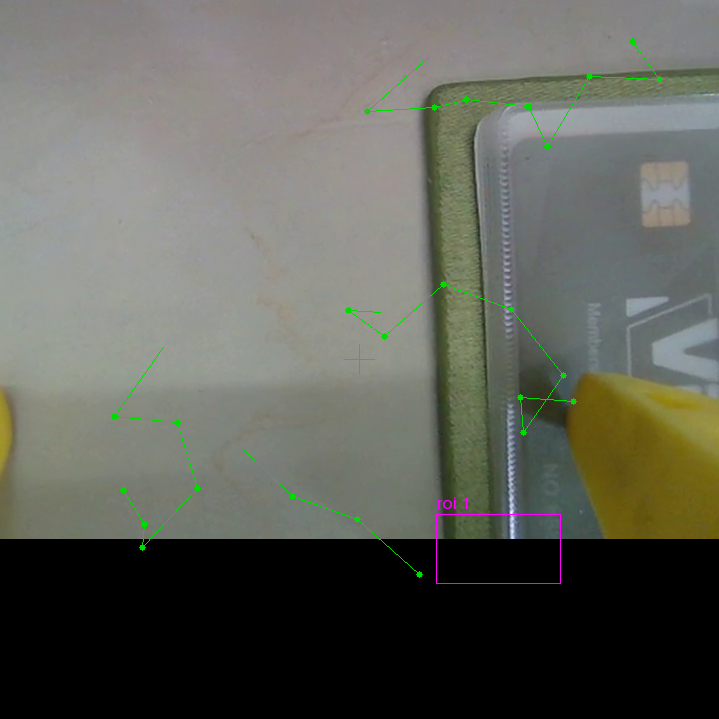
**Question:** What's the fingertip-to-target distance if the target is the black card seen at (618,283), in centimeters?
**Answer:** 6.1 cm

